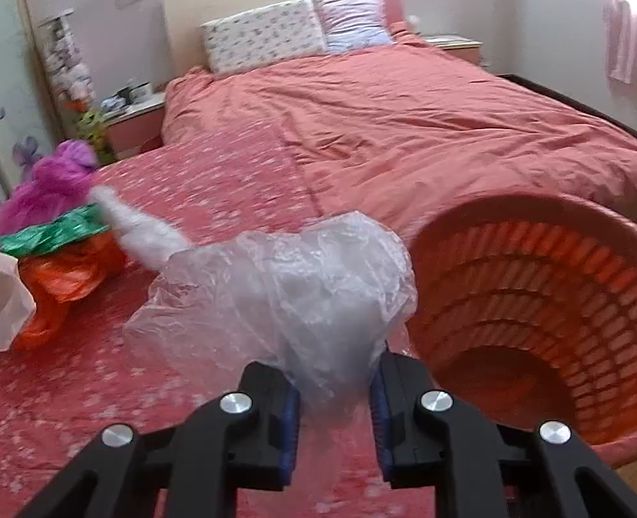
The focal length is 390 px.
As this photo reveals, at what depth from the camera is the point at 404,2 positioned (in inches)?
87.36

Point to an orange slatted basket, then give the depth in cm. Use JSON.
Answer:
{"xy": [560, 301], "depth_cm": 38.0}

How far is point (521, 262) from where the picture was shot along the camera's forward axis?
0.386 m

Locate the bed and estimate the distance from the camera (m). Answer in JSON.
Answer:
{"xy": [433, 136], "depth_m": 1.022}

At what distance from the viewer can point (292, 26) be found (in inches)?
76.19

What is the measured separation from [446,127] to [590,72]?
6.311ft

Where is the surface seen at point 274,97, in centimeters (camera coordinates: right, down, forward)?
(-18.7, -67.4, 153.4)

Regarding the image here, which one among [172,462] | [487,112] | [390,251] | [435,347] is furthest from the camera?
[487,112]

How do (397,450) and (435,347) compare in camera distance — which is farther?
(435,347)

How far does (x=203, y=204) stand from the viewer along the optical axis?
0.392 meters

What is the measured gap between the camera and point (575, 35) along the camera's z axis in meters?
1.948

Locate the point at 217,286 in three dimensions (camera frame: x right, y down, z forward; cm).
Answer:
(-3.0, 0.8, 11.5)

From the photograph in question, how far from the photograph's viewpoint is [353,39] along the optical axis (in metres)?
2.012

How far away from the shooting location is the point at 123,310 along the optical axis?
0.285m

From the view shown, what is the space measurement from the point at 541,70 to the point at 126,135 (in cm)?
294.5

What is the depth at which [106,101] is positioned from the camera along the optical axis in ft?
6.266

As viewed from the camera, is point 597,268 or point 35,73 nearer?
point 597,268

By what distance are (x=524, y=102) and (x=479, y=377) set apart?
114.4 centimetres

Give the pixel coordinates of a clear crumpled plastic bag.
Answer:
(287,295)

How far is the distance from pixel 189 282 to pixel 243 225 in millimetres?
238
